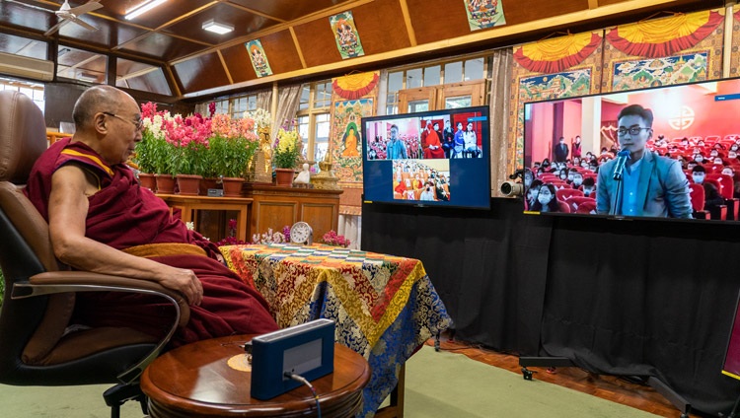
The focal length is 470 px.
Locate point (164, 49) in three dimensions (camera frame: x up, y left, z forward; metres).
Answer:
(2.53, 3.27, 7.52)

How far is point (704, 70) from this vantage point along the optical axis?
3.22 m

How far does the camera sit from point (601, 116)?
108 inches

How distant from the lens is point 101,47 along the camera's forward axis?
7.68m

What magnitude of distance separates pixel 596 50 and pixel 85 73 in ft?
27.6

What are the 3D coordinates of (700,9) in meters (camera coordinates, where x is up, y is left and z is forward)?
(1.38, -2.27, 3.26)

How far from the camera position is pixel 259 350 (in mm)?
910

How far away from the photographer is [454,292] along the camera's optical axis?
3629 mm

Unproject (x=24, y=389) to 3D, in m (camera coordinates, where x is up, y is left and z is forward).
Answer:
(-0.83, 1.59, 2.18)

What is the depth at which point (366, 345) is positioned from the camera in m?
1.66

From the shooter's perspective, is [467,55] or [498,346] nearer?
[498,346]

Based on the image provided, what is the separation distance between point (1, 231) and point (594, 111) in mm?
2827

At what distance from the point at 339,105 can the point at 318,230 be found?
2617mm

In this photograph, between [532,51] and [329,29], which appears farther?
[329,29]

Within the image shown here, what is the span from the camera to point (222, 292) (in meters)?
1.45

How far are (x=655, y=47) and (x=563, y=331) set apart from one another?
216cm

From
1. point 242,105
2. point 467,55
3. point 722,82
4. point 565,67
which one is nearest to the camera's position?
point 722,82

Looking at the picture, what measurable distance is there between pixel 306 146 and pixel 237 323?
5.20 m

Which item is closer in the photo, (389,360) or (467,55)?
(389,360)

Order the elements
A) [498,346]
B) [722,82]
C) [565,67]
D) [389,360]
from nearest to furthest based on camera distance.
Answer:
[389,360]
[722,82]
[498,346]
[565,67]

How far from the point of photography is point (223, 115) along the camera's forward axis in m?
3.08

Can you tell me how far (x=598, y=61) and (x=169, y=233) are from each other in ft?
11.5

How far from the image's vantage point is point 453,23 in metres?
4.49
